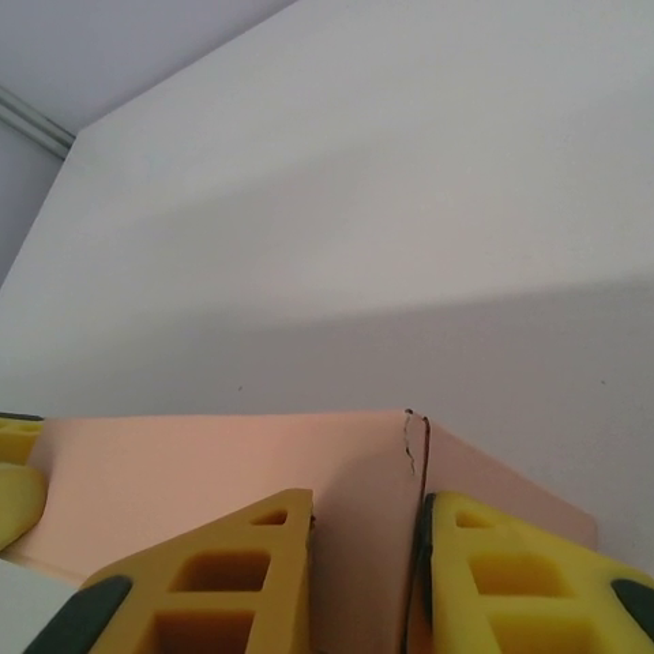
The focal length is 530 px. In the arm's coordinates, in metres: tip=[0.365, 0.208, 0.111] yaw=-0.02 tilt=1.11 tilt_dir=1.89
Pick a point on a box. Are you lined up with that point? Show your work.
Box: pixel (195, 462)
Where the gripper would land, going straight down: (559, 577)
Error right in the image ≈ -0.041 m
Error up in the image ≈ 0.017 m
Image right, in the arm's axes = (cos(yaw), sin(yaw)) = (cos(-0.02), sin(-0.02)) = (1.000, -0.020)
Image up, in the arm's axes = (-sin(yaw), cos(yaw)) = (0.020, 1.000)
Move = error right × image right + error up × image up = -0.041 × (1.000, -0.020) + 0.017 × (0.020, 1.000) = (-0.041, 0.018) m
Target = tip + move = (0.365, 0.208) + (-0.041, 0.018) = (0.324, 0.226) m
Distance to move = √((-0.041)² + 0.018²) = 0.045 m
Lined up (within 0.02 m)? 0.045 ≥ 0.02, so no
